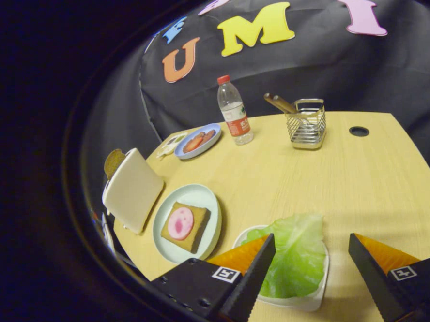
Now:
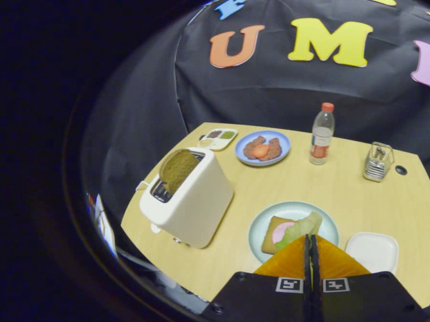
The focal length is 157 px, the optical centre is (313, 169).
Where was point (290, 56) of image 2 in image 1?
[223, 53]
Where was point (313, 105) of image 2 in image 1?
[254, 90]
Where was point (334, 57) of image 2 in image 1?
[261, 39]
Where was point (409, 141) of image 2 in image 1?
[384, 104]
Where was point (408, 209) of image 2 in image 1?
[366, 183]
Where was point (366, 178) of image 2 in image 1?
[296, 148]
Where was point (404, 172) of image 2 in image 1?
[364, 133]
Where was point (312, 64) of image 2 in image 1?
[243, 53]
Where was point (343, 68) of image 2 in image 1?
[273, 46]
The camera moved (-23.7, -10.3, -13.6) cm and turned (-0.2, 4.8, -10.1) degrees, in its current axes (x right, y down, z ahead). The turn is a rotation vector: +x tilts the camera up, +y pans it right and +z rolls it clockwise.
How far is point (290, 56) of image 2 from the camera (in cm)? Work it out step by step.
In image 1: (223, 53)
Lens distortion: too large to triangulate
Depth ≈ 51.4 cm
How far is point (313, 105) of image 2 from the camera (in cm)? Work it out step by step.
In image 1: (254, 90)
Lens distortion: too large to triangulate
Depth ≈ 69.5 cm
